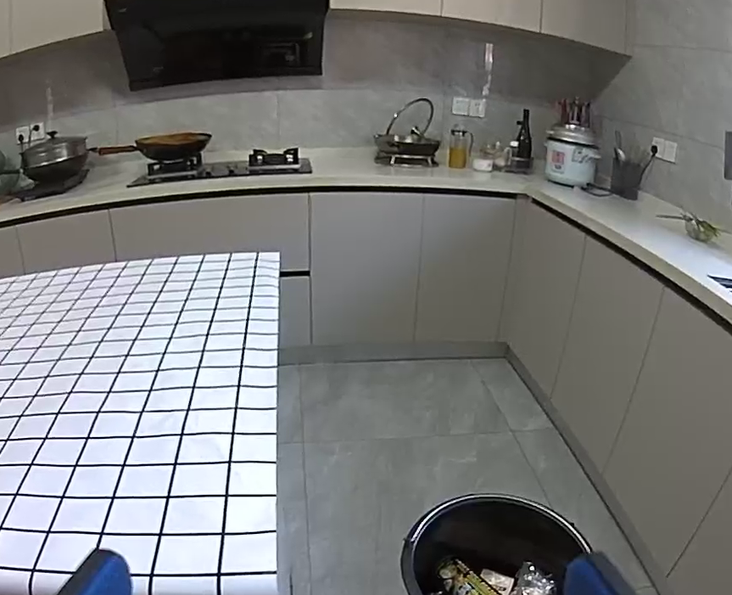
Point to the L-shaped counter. (655, 227)
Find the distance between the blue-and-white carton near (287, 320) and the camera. I don't see any blue-and-white carton in this image.
